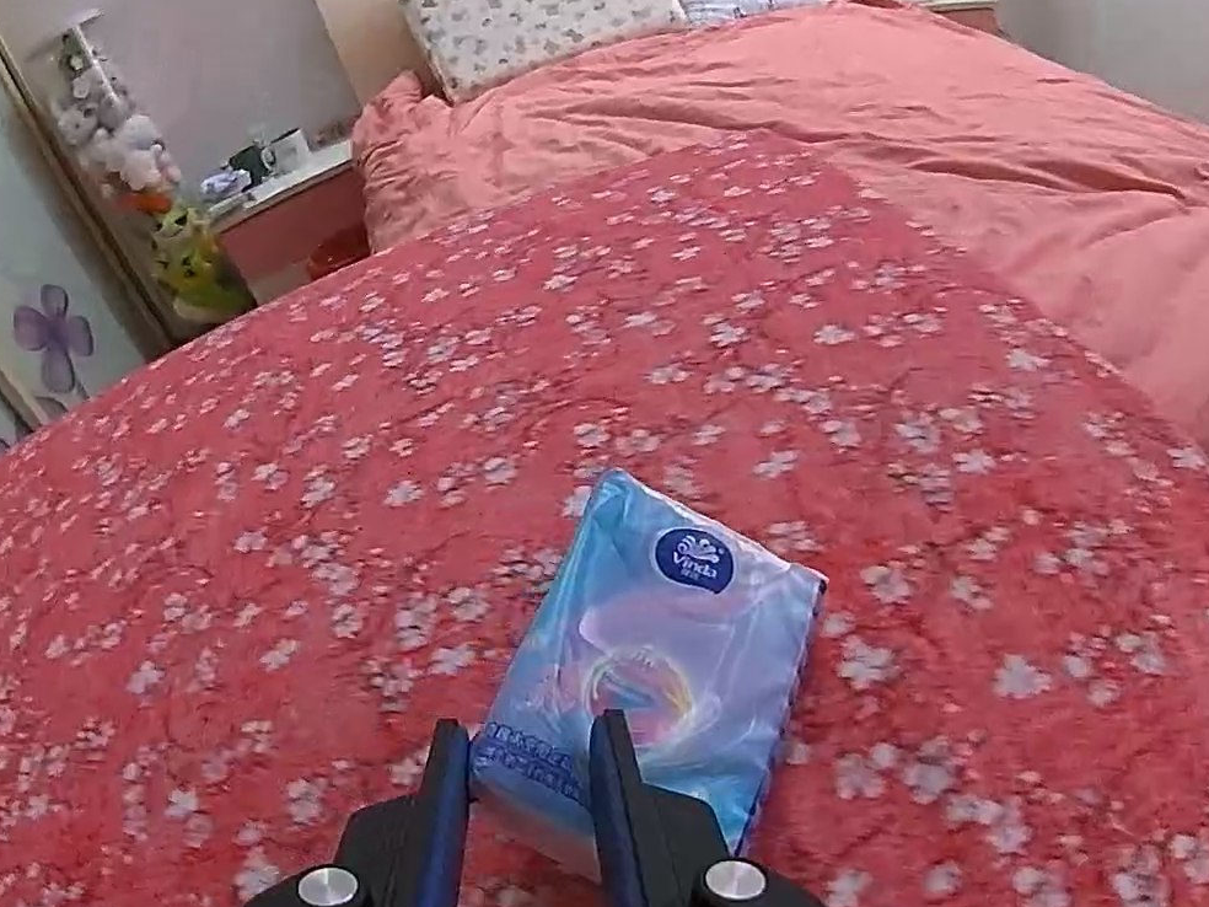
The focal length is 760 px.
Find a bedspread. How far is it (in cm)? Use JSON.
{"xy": [121, 682], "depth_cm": 21.8}
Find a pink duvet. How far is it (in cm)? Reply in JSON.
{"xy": [1036, 199], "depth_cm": 70.0}
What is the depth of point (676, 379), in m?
0.234
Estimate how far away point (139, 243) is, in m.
1.871
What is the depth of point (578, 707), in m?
0.114
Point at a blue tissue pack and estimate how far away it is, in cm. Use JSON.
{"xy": [673, 621], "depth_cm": 12.4}
